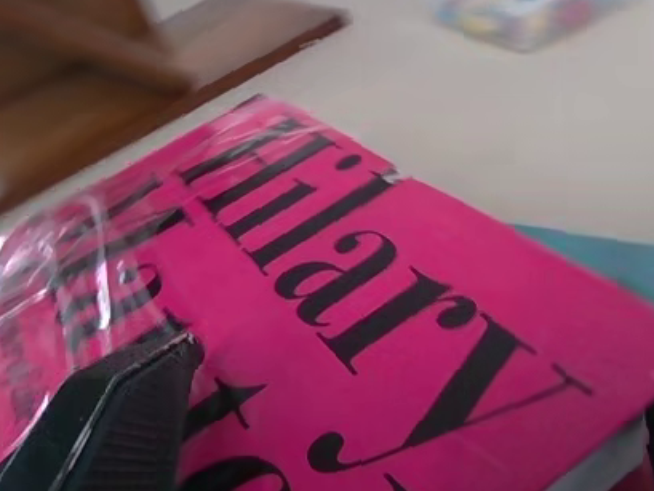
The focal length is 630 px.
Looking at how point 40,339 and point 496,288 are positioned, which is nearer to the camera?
point 496,288

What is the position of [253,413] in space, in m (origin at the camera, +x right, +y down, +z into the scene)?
(-0.012, 0.027, 0.099)

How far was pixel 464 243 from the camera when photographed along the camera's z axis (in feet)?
0.368

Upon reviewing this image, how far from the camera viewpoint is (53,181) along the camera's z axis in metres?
0.336

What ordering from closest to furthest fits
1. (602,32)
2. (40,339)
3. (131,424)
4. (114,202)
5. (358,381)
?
(131,424)
(358,381)
(40,339)
(114,202)
(602,32)

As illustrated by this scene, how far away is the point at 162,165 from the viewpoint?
18.0 centimetres

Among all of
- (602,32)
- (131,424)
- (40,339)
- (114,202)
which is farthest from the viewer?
(602,32)

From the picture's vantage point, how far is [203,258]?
0.135 m

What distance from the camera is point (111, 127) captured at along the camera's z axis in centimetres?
35.1

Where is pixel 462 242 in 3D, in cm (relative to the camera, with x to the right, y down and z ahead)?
(2.4, 0.0, 11.3)

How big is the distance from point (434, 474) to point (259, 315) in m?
0.048

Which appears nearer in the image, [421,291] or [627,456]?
[627,456]

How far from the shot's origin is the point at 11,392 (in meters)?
0.123

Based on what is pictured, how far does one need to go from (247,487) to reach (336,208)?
0.209 feet

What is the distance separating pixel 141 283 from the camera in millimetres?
136

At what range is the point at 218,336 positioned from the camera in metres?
0.115

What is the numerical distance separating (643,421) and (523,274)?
30 mm

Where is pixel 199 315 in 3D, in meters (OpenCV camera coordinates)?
(-0.024, 0.014, 0.122)

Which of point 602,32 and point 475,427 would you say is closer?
point 475,427

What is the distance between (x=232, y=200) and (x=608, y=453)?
0.328 ft

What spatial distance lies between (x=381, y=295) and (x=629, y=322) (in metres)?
0.040

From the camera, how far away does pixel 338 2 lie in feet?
1.406

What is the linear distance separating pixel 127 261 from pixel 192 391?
4.8 centimetres
